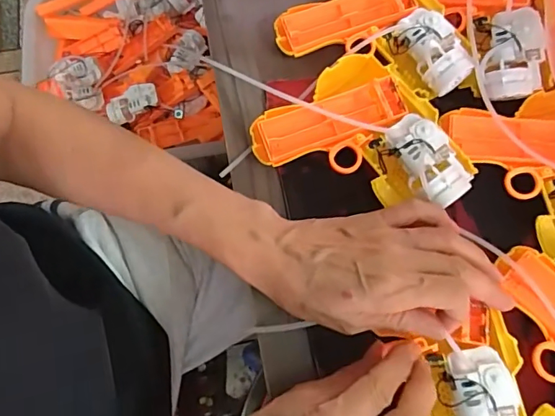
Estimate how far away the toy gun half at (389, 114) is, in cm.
35.7
